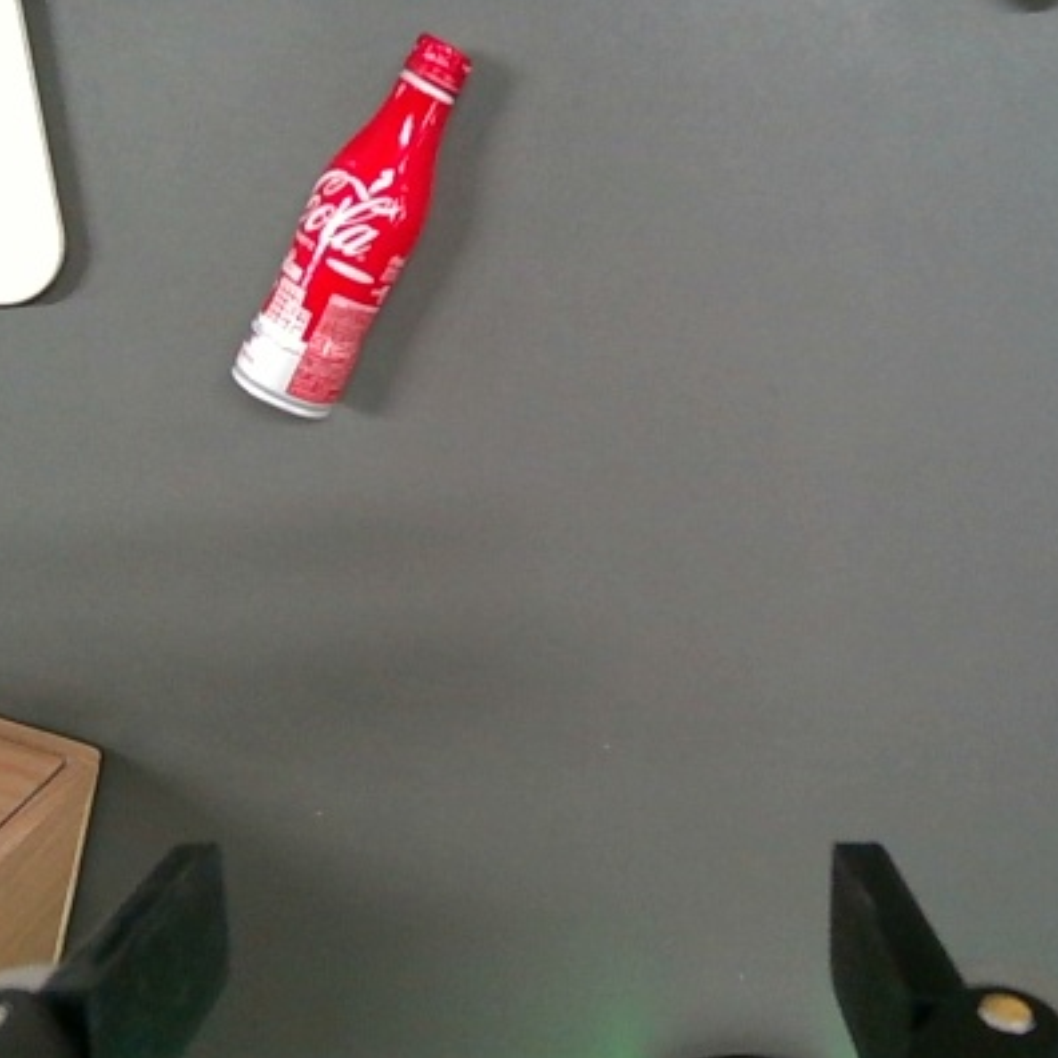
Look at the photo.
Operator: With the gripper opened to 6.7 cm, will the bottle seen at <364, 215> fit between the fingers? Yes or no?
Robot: yes
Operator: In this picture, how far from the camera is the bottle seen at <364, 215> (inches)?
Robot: 18.5
